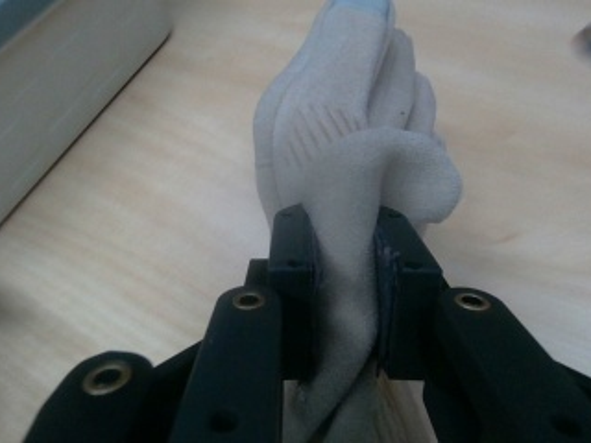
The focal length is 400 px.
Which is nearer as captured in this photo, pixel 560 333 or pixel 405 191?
pixel 405 191

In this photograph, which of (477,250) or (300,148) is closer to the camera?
(300,148)

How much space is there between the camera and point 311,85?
128 mm

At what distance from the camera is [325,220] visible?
3.83 inches

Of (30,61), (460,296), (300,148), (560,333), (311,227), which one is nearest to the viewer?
(460,296)

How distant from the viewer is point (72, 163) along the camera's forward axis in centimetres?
25.3

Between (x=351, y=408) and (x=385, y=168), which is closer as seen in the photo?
(x=351, y=408)

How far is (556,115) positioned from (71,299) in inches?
11.22

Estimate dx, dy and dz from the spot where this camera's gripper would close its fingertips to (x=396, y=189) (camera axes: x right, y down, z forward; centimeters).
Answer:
(1.9, -1.6, 0.2)

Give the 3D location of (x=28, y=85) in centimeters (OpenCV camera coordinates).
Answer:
(-14.5, -7.4, 21.7)

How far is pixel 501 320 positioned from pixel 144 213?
0.660 feet

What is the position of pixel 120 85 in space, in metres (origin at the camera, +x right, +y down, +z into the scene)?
(-0.122, -0.095, 0.280)

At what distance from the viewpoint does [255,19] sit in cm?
31.4

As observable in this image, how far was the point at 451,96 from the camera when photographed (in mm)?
247

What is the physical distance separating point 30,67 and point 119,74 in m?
0.07

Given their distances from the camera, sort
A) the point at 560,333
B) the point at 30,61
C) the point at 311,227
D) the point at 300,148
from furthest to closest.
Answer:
1. the point at 30,61
2. the point at 560,333
3. the point at 300,148
4. the point at 311,227

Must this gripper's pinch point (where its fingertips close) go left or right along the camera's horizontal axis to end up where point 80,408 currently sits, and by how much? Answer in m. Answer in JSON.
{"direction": "left", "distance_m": 0.037}

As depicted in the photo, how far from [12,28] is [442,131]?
0.763 ft

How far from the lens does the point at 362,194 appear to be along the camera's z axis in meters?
0.10

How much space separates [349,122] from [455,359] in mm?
76

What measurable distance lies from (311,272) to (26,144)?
0.737 ft

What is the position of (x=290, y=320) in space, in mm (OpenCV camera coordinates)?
(-1, 19, 79)

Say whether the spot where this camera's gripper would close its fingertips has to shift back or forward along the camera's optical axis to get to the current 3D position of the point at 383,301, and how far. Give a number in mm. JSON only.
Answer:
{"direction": "back", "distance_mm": 29}

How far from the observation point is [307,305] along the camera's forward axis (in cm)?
7.8

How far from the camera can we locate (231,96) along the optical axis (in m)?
0.27

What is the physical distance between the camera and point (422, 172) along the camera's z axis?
0.11 metres

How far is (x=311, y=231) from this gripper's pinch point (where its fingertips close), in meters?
0.02
